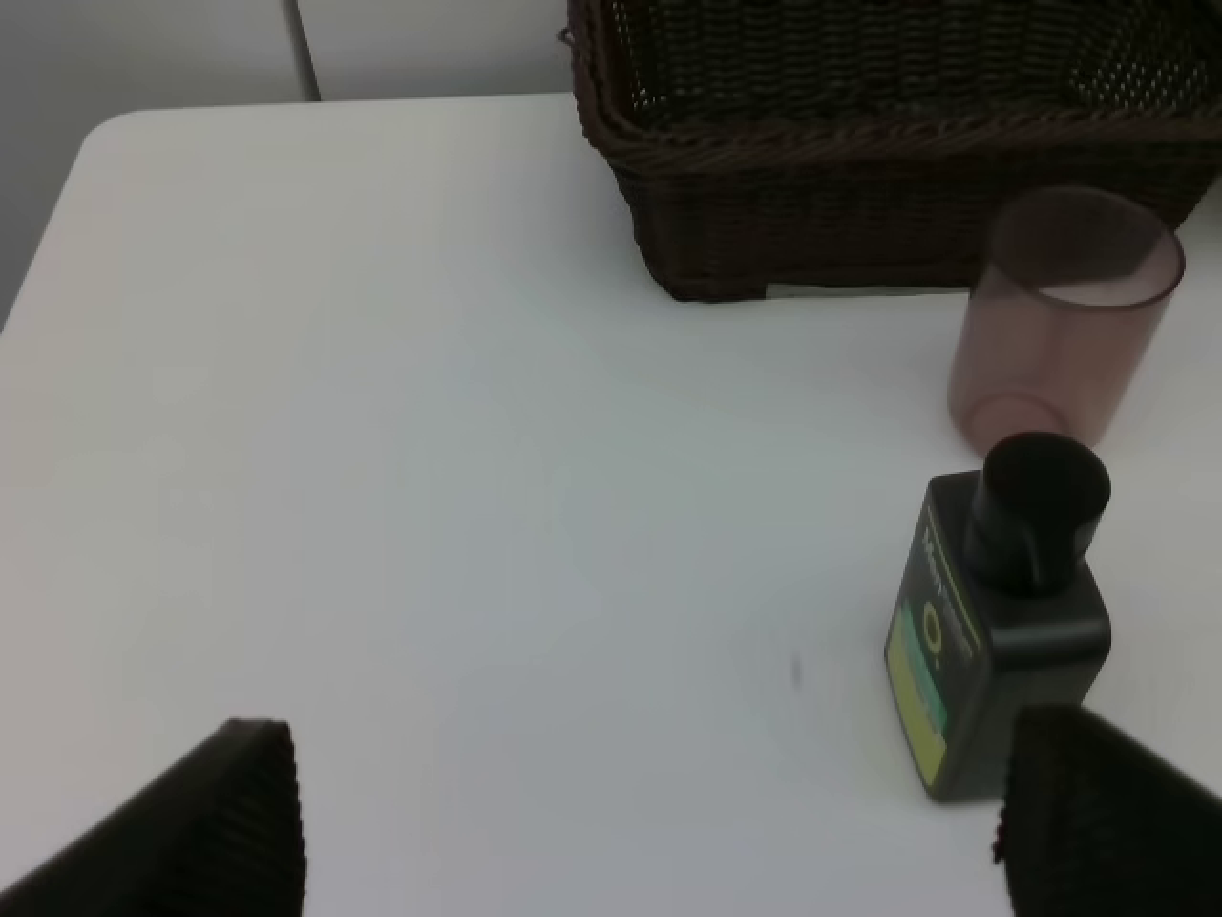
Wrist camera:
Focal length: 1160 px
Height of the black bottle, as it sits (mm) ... 133
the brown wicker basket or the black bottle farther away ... brown wicker basket
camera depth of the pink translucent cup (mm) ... 451
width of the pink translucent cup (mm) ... 63
